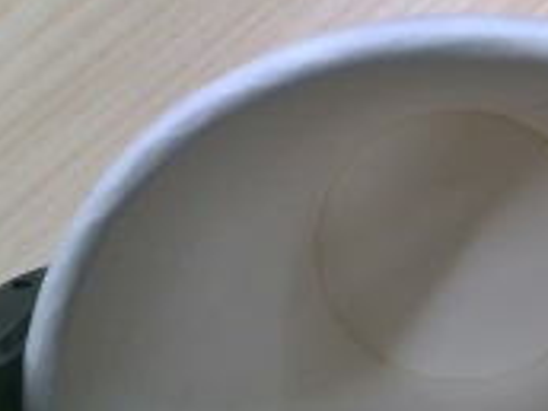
- what depth is point [387, 281] at
Measure in mm.
- 138 millimeters.
- How much further from the camera does point [4, 234] appear to be than point [348, 291]? Measure in mm.
- 62 millimeters.
- What's the range from the camera to the paper cup at [495, 339]? Measure in mm.
- 132 millimeters.
- Find the distance between point [46, 97] and the camera. Measure in mm.
- 207 millimeters.
- I'd like to know which is nearer the camera: point [208, 33] or point [514, 409].
- Point [514, 409].
- Tell me the distance from the viewpoint to point [520, 301]. Measure in mm.
- 130 millimeters.
- how far point [514, 409] from the paper cup at [495, 339]
Measure in mm.
- 17 millimeters.
